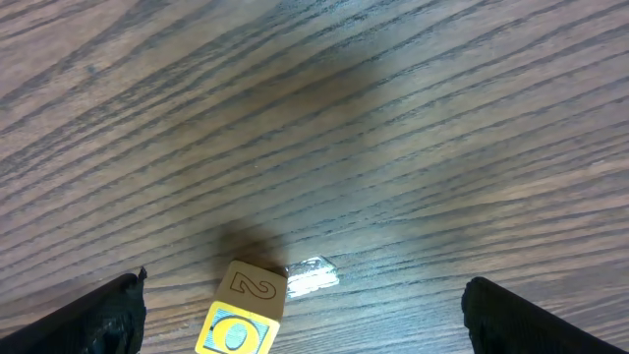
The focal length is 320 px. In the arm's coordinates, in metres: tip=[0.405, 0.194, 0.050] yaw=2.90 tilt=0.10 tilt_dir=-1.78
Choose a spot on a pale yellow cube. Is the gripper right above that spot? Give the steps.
Pale yellow cube: pixel (241, 325)
Spot straight below the gripper: (312, 212)
Gap right in the image ≈ -0.030 m
Gap up in the image ≈ -0.038 m
Image right, in the arm's axes = (cos(yaw), sin(yaw)) = (cos(2.90), sin(2.90)) = (-0.971, 0.239)
Image up, in the arm's axes = (-sin(yaw), cos(yaw)) = (-0.239, -0.971)
Move = gap right × image right + gap up × image up = -0.030 × (-0.971, 0.239) + (-0.038) × (-0.239, -0.971) = (0.038, 0.030) m
New position = tip + move = (0.405, 0.194) + (0.038, 0.030) = (0.443, 0.224) m
Length of the move = √(0.038² + 0.030²) = 0.048 m
Lined up (within 0.02 m)? 0.048 ≥ 0.02, so no
